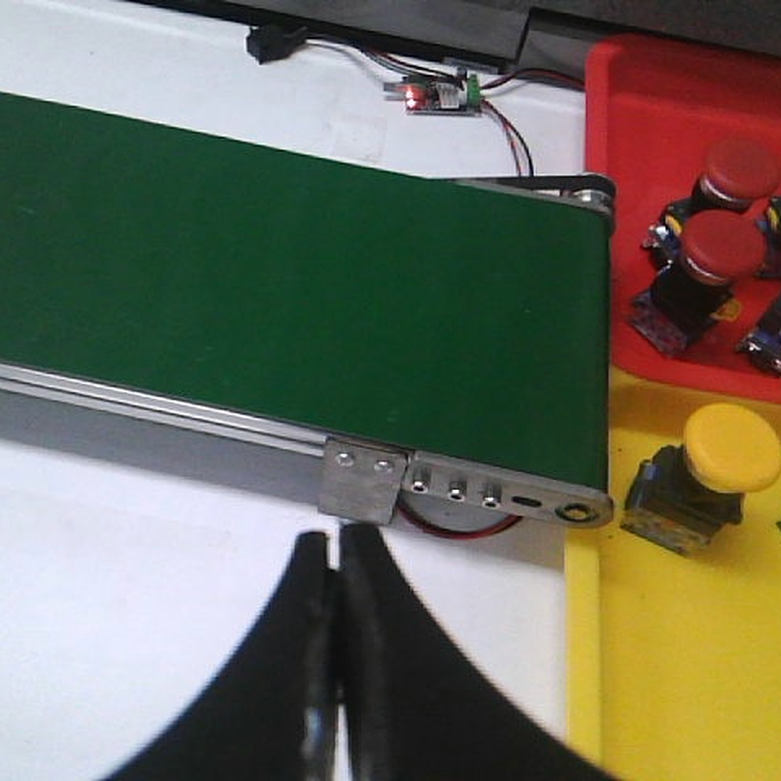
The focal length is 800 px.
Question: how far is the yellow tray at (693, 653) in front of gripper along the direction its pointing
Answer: Approximately 18.2 centimetres.

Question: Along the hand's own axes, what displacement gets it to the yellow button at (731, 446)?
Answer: 15.0 centimetres right, 6.5 centimetres down, 18.4 centimetres forward.

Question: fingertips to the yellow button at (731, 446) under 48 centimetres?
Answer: Yes

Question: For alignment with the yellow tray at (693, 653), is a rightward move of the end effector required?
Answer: Yes

